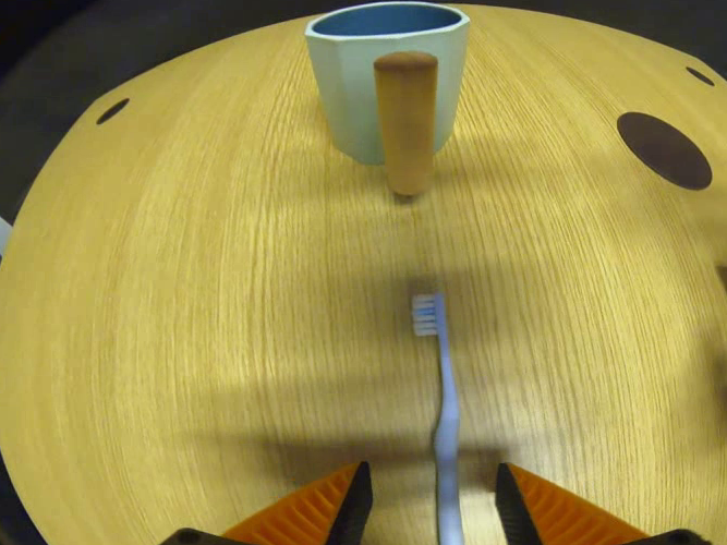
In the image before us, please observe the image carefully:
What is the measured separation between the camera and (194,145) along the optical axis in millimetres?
333

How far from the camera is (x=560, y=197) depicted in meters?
0.242

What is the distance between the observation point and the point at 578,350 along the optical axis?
19.3 cm

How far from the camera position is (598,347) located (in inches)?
7.52

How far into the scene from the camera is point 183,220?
11.27 inches

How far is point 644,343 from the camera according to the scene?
185mm

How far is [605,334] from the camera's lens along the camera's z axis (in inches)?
7.64

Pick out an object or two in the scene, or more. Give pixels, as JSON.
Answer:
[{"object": "wooden tabletop", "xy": [172, 282]}]

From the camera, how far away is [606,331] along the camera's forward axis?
0.638 ft
